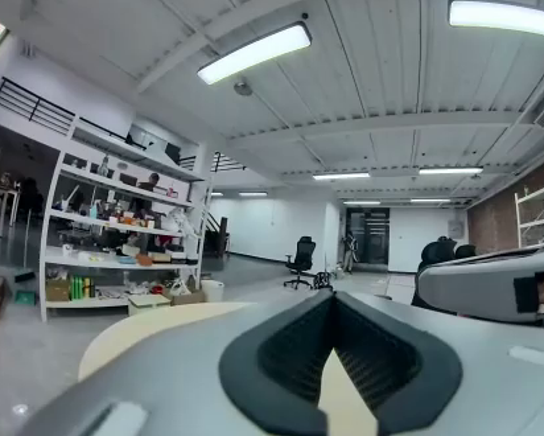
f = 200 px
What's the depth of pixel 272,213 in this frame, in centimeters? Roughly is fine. 607 cm
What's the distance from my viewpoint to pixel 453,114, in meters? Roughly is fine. 1.60 m
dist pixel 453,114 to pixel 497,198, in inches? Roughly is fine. 141 in
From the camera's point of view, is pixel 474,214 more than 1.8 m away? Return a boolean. true
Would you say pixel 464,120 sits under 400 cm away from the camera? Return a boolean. true
